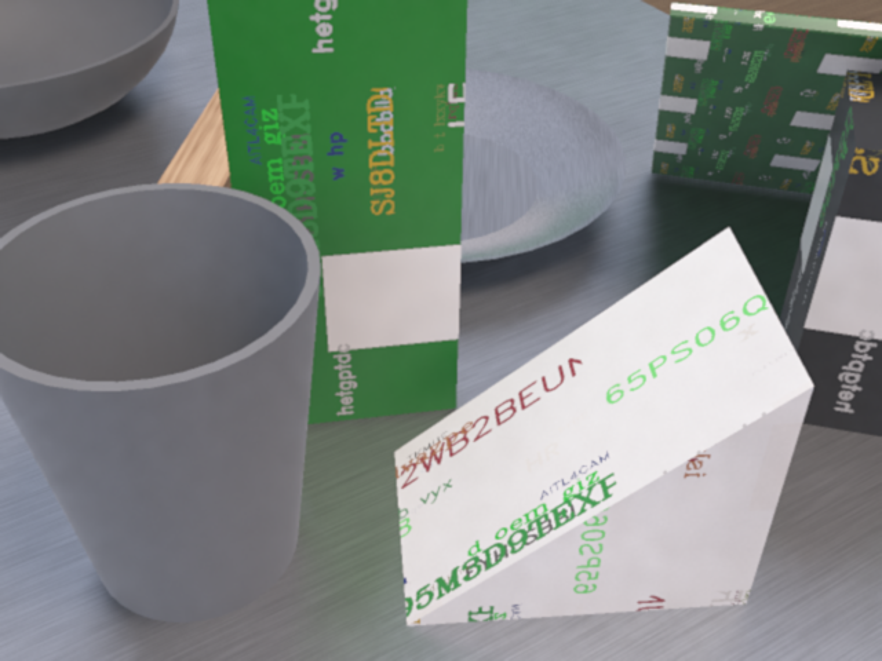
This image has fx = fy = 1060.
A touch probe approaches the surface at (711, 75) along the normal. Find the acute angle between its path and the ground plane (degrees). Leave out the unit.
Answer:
44
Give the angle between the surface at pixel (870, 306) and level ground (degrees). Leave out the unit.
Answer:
90
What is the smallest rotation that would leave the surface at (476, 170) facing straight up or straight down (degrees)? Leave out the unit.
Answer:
0
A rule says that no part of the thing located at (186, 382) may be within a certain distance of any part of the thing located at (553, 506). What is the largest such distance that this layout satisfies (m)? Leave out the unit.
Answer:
0.031
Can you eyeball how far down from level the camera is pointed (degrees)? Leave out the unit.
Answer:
39
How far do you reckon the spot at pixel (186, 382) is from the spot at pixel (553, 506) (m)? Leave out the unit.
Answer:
0.109
